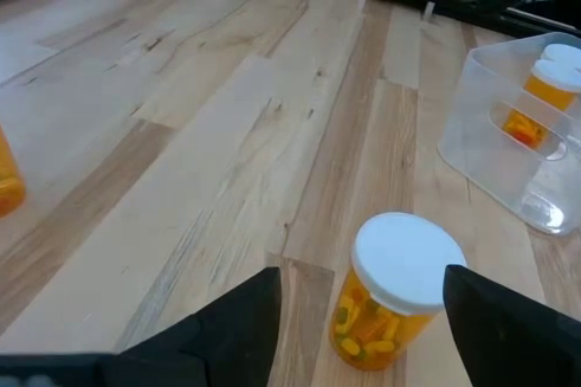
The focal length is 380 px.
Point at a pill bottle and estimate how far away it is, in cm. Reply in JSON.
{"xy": [406, 250], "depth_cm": 15.5}
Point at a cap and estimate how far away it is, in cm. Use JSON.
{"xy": [563, 53], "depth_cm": 35.0}
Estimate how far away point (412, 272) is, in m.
0.15
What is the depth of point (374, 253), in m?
0.15
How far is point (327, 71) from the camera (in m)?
0.40
